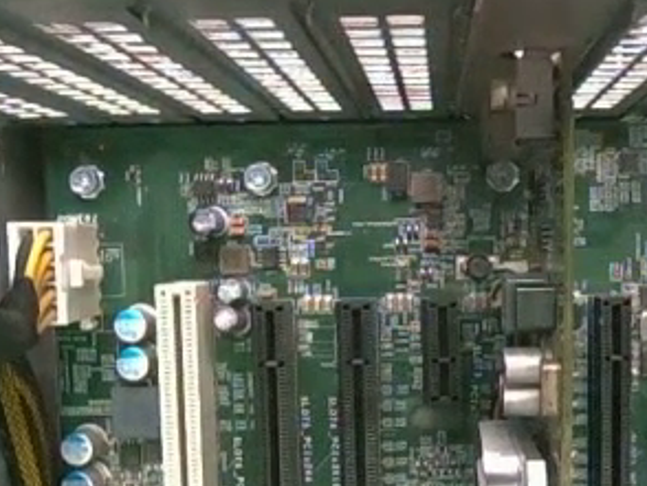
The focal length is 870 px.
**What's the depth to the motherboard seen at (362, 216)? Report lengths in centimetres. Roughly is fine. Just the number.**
21

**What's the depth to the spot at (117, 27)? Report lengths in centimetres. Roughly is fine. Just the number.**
13

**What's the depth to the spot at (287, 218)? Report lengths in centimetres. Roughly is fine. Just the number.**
22

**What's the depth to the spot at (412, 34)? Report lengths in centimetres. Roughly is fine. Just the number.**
13

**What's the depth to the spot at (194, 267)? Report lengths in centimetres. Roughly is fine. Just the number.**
22

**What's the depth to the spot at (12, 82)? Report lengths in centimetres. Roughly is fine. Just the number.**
17

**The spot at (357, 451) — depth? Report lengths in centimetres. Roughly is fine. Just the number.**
21

